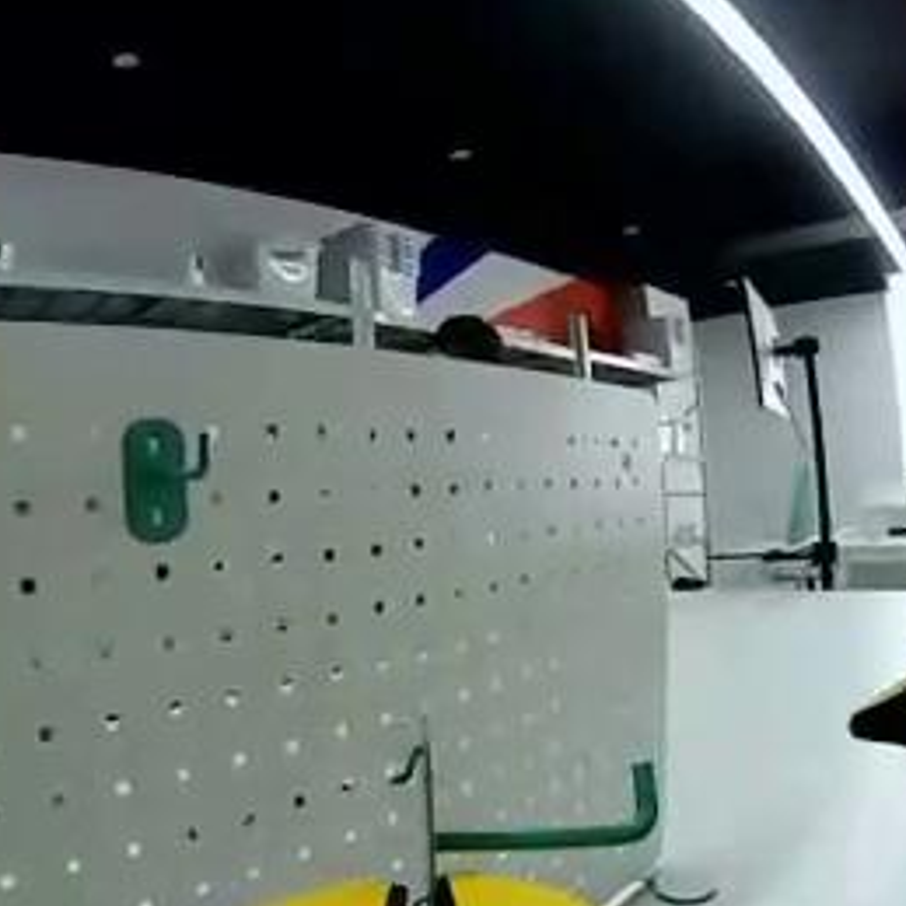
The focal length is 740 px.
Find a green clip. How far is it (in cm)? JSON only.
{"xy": [155, 449], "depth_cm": 25.9}
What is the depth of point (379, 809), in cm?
32.9
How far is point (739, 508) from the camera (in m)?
4.830
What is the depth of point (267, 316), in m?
2.660
